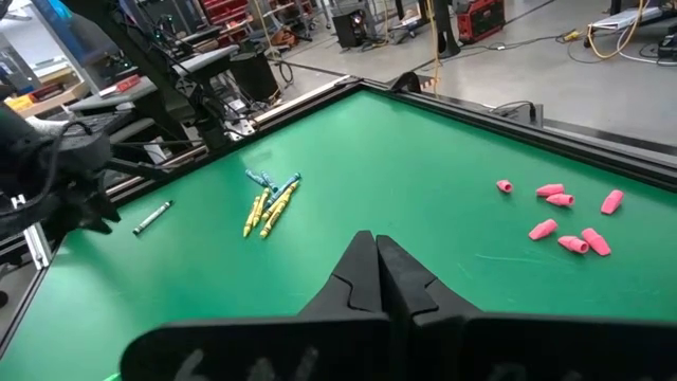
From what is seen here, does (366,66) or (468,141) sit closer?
(468,141)

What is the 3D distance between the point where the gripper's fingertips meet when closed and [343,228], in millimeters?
327

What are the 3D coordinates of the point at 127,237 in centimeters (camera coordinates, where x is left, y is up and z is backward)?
(38.1, -7.8, -60.2)

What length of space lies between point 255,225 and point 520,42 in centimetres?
351.5

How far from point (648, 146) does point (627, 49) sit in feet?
4.282

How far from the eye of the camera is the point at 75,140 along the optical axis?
43.5 centimetres

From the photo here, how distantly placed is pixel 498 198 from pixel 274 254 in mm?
277

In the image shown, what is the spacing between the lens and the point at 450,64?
329.0 cm

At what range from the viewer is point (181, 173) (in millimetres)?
760

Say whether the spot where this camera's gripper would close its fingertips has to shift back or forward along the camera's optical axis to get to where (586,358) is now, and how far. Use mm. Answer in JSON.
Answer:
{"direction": "back", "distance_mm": 71}

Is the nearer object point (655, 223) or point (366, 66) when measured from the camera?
point (655, 223)

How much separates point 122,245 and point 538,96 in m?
2.458

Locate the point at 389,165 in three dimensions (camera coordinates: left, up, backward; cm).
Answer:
(-7.0, 4.2, -52.5)

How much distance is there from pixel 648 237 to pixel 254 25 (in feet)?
17.217

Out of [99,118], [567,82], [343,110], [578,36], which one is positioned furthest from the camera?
[578,36]

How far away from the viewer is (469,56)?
3331 millimetres

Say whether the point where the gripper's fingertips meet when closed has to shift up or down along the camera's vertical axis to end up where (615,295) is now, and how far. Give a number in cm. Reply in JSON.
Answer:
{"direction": "down", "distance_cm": 5.9}

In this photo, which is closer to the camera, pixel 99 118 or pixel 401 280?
pixel 401 280

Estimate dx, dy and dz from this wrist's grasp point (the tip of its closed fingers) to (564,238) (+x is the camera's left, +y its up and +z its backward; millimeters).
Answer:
(-189, -22, -200)

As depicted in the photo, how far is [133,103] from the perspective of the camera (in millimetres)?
1098

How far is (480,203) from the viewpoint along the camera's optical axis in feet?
1.290

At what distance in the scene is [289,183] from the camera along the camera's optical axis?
22.08 inches

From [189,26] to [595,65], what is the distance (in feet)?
12.083

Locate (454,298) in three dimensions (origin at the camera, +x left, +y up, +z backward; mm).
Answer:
(-22, -21, -69)

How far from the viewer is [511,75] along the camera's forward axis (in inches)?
104.25

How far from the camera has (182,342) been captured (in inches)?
1.41

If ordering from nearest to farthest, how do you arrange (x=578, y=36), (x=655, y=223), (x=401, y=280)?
(x=401, y=280)
(x=655, y=223)
(x=578, y=36)
